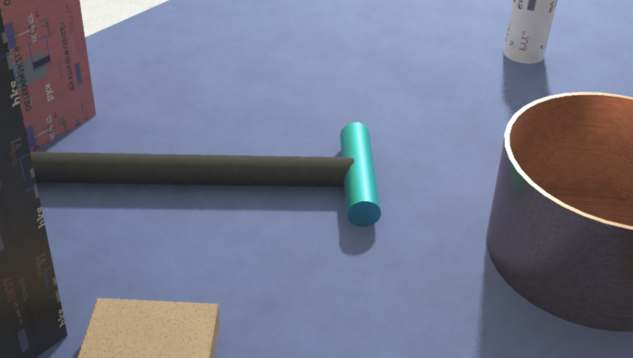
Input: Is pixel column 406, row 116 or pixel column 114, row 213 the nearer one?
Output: Pixel column 114, row 213.
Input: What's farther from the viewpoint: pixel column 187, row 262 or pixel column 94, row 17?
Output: Pixel column 94, row 17.
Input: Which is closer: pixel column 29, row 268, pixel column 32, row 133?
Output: Pixel column 29, row 268.
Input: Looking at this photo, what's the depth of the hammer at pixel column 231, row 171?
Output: Roughly 27.0 inches.
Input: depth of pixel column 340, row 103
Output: Roughly 32.0 inches.
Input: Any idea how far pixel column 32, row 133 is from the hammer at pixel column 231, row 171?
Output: Roughly 7.0 inches.
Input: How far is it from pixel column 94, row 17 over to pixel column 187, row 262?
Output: Roughly 80.3 inches.
